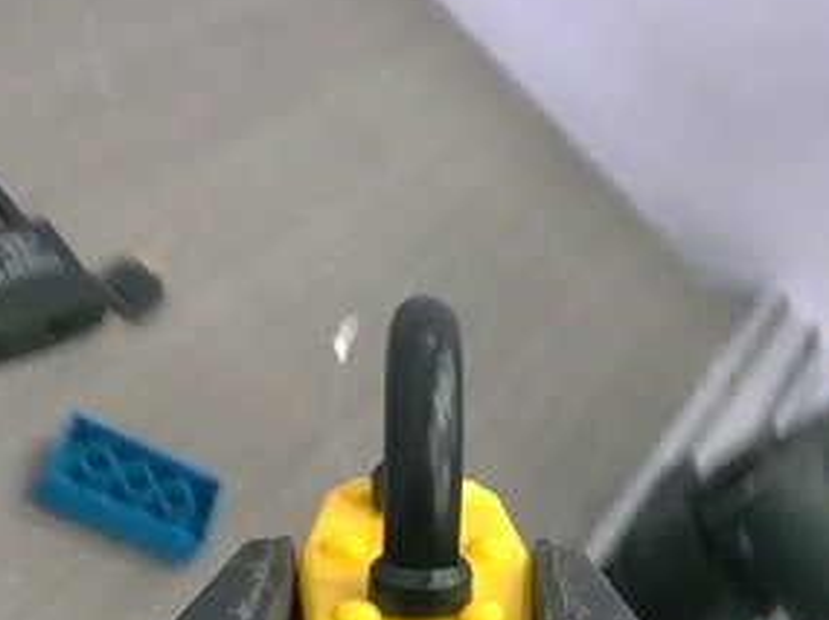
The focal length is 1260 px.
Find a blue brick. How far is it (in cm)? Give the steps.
Position in the image: (126, 487)
Opposite edges: (48, 453), (211, 530)
Size in pixels = √((211 - 48)² + (530 - 453)²) = 180 px
Real size ≈ 6.7 cm
Depth = focal length · real size / size in pixels = 1260 · 6.7 / 180 = 46.9 cm
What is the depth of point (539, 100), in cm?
81.7
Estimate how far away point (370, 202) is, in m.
0.665
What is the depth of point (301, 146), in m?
0.656
